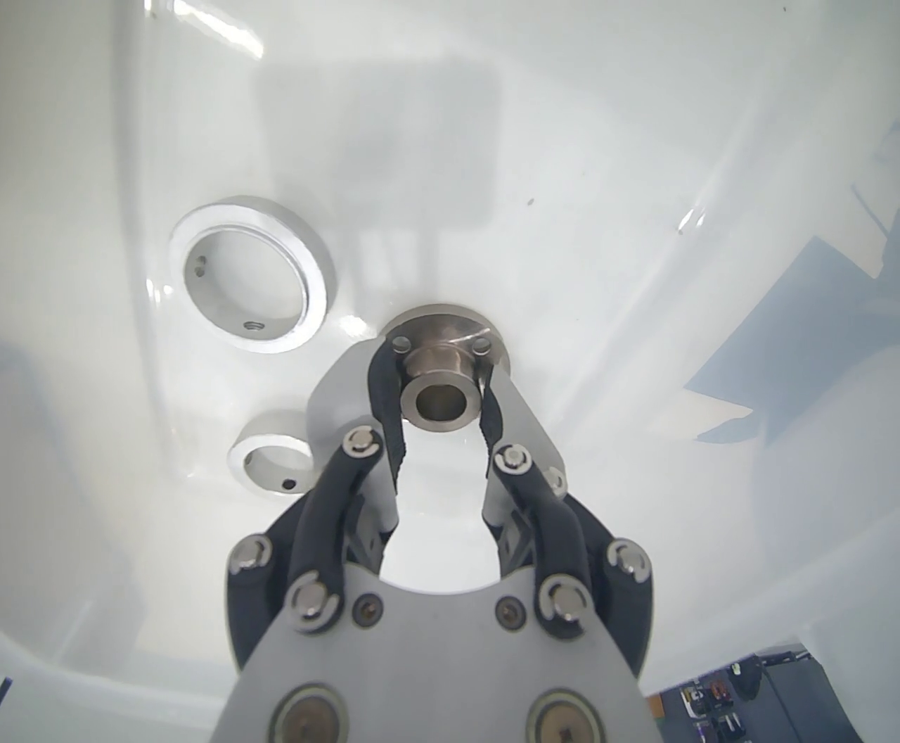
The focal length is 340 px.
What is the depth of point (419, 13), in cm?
7.9
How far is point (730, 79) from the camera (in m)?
0.086
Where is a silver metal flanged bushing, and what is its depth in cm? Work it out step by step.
Pixel: (448, 347)
Edges: (435, 304), (465, 425)
Apparent span = √((465 − 435)² + (425 − 304)²) = 125 px
Real span ≈ 4.8 cm
Distance = focal length × real span ÷ apparent span = 340 × 4.8 ÷ 125 = 13.1 cm
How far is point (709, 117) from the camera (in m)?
0.092
